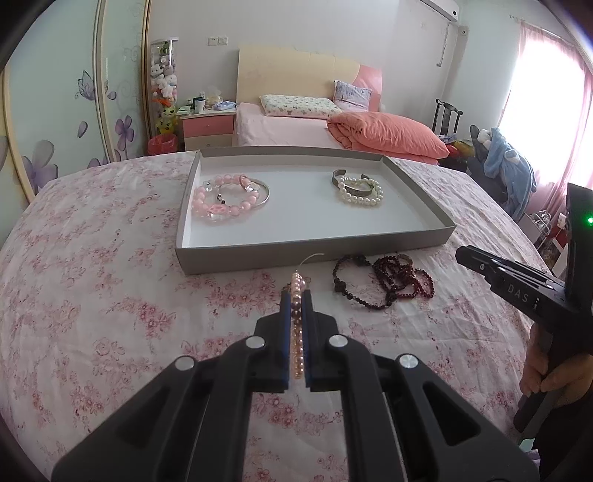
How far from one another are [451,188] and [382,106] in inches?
89.75

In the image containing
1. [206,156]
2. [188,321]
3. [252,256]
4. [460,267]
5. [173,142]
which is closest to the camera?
[188,321]

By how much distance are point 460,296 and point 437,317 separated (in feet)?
0.18

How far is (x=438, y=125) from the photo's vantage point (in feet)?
6.67

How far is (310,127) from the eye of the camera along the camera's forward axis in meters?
1.46

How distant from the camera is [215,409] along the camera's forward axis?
0.140 ft

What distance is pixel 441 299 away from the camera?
20.6 cm

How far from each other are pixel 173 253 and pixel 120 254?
2.58 inches

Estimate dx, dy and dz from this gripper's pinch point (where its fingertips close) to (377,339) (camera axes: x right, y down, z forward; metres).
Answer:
(0.069, 0.047, 0.039)

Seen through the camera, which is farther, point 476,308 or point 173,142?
point 173,142

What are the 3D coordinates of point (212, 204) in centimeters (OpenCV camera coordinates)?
(-9.8, -4.4, 25.3)

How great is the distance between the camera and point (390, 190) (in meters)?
0.35

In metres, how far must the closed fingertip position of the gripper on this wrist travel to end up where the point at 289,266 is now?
0.08

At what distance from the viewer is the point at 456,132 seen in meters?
2.09

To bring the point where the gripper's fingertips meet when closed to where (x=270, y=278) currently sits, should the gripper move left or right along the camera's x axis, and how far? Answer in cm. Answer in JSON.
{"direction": "left", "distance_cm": 2.2}

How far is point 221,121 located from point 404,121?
1391mm

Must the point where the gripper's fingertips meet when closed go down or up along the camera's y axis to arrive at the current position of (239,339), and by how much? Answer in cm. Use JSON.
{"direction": "down", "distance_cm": 3.8}

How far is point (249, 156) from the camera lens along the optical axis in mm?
329

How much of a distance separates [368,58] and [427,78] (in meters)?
0.94

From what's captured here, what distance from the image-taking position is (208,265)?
0.18 metres

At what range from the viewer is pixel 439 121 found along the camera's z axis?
2.00 meters

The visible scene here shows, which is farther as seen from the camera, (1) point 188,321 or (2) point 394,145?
(2) point 394,145

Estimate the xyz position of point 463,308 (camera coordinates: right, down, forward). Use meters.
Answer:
(0.190, 0.075, 0.198)

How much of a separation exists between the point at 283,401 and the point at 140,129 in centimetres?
223.6

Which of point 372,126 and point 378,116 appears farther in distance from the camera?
point 378,116

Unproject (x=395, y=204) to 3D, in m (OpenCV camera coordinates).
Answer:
(0.152, -0.058, 0.321)

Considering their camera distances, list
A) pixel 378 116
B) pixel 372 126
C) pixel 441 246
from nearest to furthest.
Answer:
pixel 441 246, pixel 372 126, pixel 378 116
